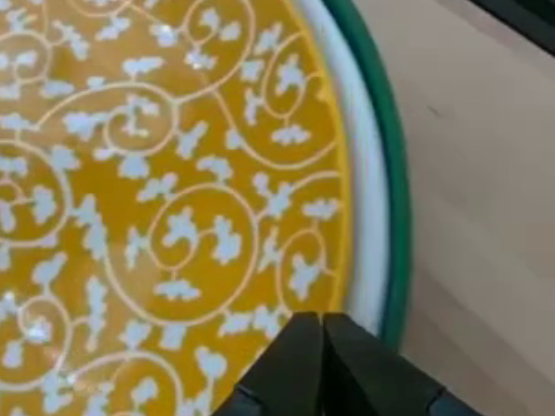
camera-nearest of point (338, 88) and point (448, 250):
point (338, 88)
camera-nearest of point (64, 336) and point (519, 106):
point (64, 336)
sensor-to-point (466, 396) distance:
0.135 meters
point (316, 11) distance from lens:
0.134 meters
